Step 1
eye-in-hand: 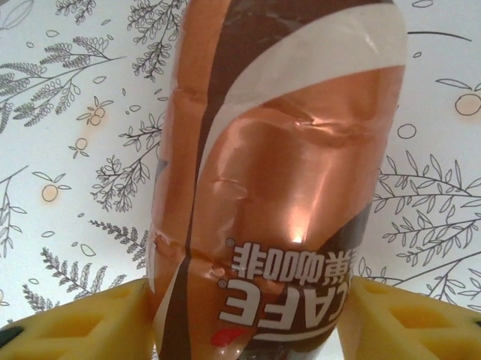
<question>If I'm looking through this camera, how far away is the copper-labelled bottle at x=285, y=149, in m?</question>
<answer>0.065</answer>
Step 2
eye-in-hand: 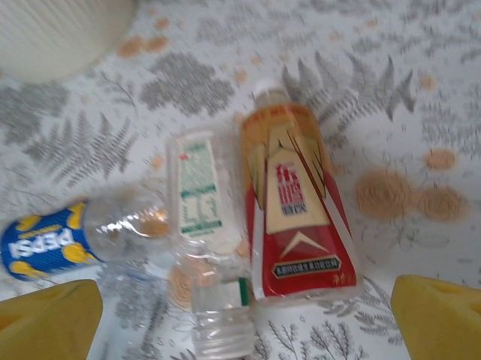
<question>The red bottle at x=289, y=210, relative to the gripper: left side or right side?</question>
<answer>right</answer>
